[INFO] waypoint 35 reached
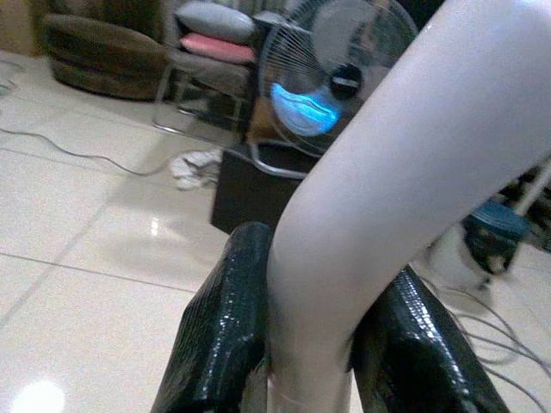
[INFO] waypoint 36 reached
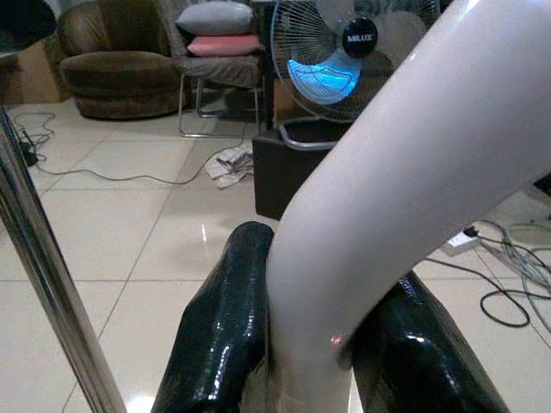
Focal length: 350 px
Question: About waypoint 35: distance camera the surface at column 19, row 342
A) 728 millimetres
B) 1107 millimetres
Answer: A

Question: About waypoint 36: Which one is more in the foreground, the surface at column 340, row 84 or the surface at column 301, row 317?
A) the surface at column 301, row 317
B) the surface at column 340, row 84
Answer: A

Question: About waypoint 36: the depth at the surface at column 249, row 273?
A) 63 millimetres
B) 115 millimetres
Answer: A

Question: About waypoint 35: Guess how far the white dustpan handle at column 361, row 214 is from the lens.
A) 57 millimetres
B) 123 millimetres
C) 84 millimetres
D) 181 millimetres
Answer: A

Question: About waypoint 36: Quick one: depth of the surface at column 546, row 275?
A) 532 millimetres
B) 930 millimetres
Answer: B

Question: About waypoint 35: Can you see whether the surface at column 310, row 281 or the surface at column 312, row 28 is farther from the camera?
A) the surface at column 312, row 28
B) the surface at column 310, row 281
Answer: A

